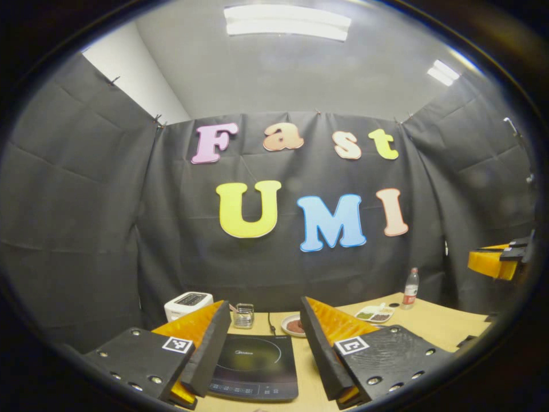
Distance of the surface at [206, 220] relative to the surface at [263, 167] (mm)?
477
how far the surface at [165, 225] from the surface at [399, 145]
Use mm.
1753
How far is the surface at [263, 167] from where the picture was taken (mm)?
1052
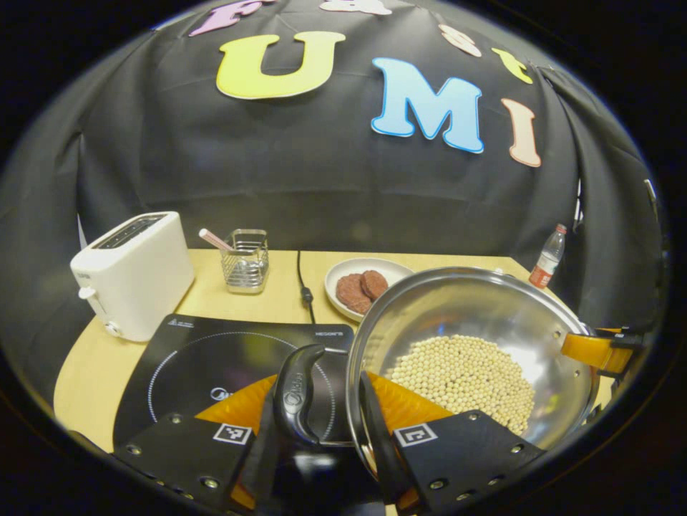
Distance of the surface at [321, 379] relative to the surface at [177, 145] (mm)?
679
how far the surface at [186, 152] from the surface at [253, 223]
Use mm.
308
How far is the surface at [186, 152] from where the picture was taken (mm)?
437
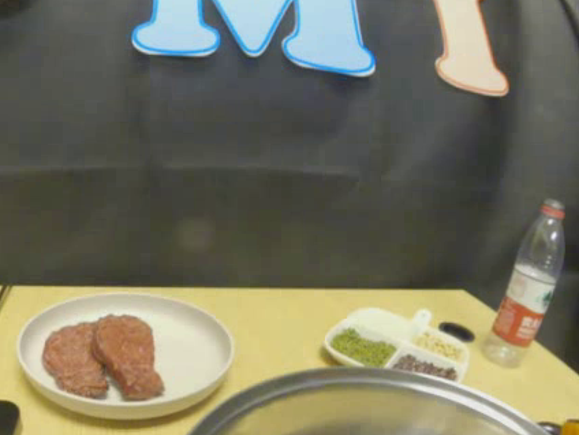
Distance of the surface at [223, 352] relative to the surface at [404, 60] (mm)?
612
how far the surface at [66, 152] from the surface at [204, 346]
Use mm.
353
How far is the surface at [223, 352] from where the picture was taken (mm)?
407
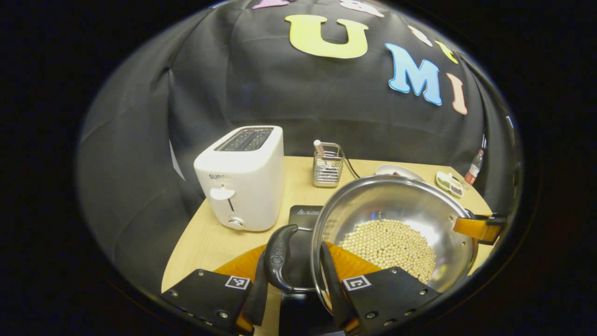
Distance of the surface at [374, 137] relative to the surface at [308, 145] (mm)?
291
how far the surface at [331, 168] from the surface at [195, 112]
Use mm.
604
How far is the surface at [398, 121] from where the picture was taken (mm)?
520
